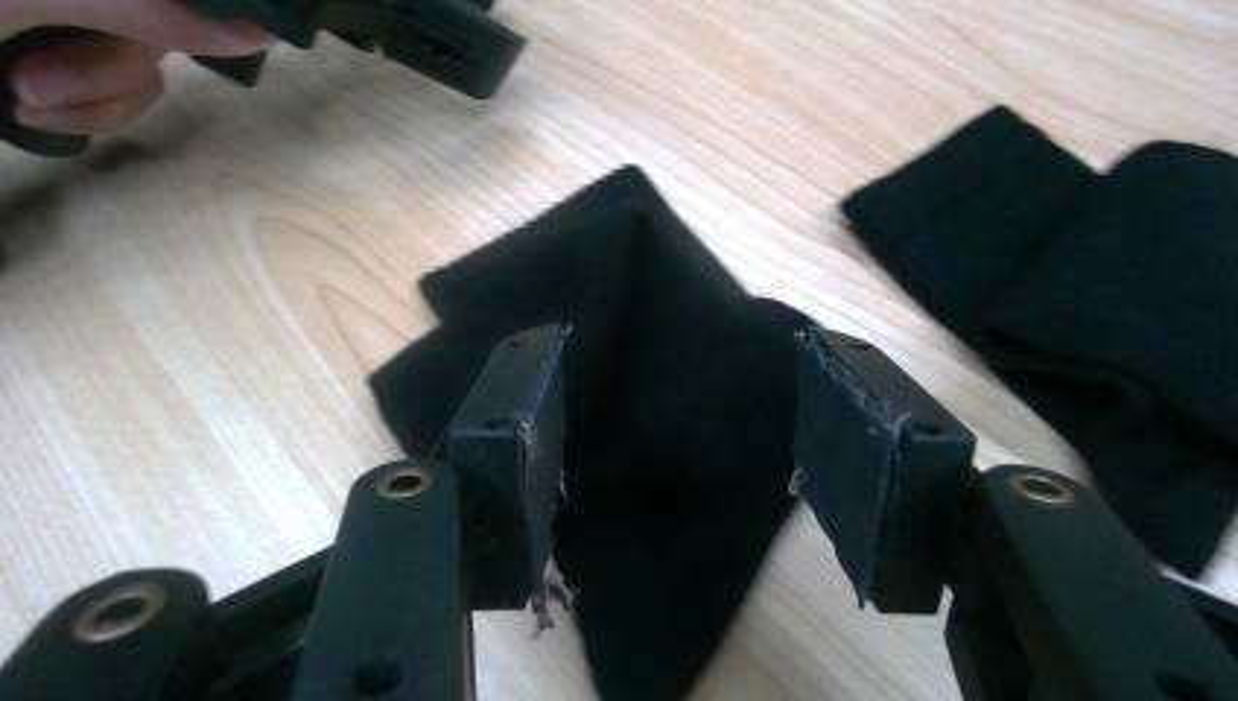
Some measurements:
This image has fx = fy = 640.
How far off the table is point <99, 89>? 0.034 m
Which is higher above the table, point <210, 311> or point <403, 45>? Point <403, 45>
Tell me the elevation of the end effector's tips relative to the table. 0.047 m
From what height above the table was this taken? 0.148 m
